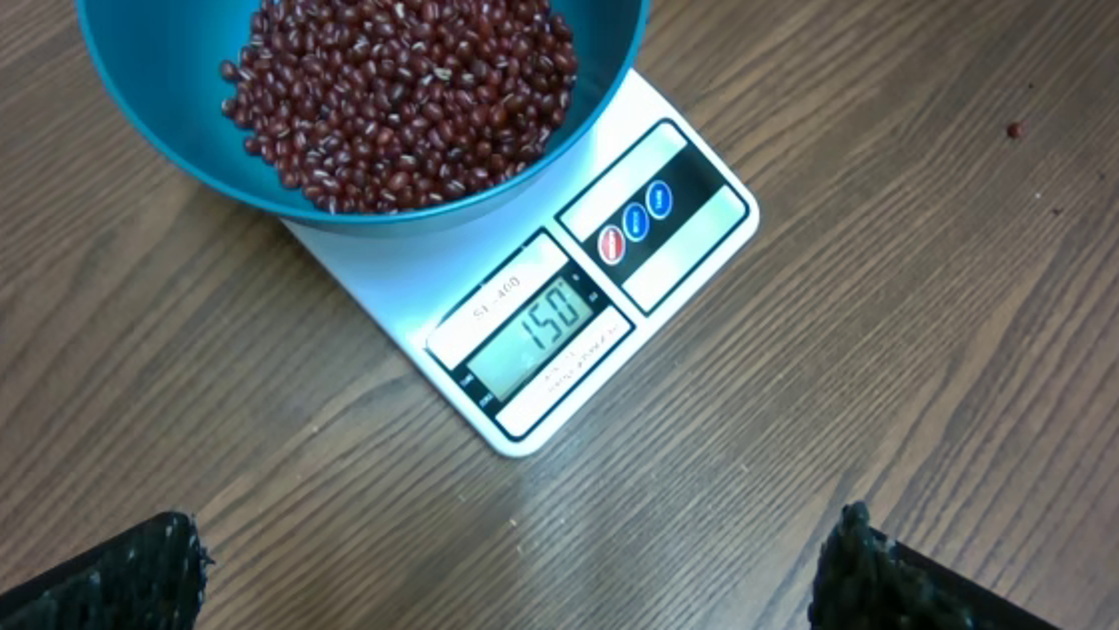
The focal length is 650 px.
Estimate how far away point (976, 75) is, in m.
0.316
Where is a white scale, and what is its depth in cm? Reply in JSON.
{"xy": [520, 301], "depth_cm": 25.9}
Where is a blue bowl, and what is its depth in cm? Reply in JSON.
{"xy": [164, 9], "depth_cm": 21.4}
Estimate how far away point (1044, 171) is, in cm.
30.9
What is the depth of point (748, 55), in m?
0.310
